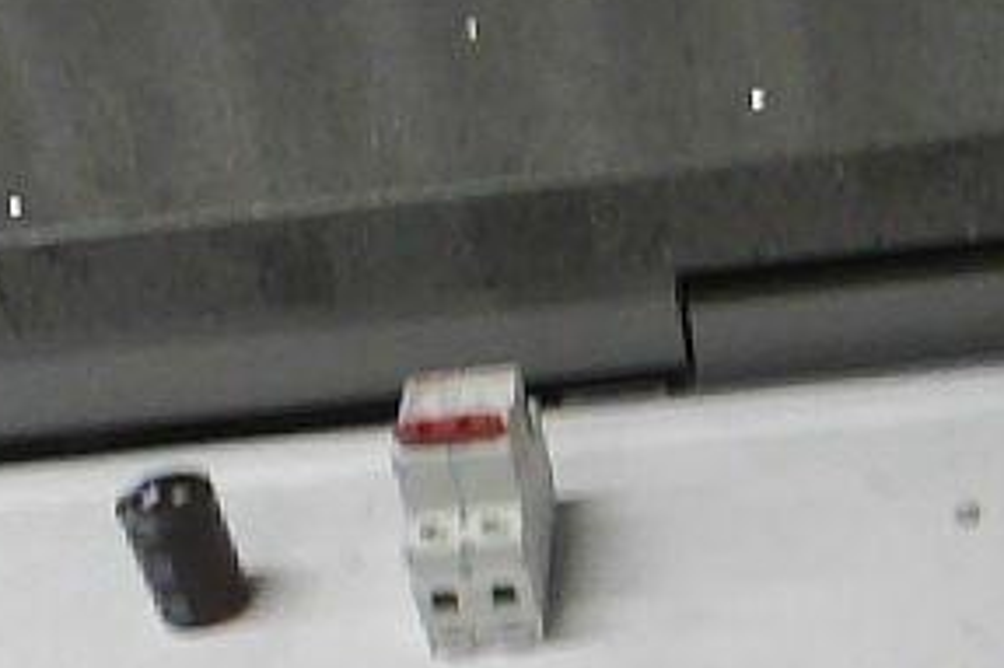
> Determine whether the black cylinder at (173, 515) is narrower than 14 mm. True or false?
False.
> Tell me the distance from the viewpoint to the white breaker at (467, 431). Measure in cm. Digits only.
48.7
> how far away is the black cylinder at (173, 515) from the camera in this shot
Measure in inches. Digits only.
20.4
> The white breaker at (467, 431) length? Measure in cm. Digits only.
8.3
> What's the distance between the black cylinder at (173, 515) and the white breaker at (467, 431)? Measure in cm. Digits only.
10.0
